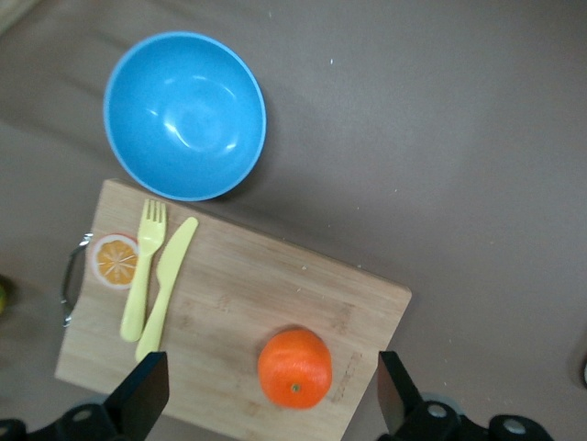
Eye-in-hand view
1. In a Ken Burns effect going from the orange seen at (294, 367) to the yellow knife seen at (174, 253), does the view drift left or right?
left
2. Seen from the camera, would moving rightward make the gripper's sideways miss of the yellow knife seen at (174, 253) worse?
yes
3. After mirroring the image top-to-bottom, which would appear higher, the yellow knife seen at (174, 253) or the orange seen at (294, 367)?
the orange
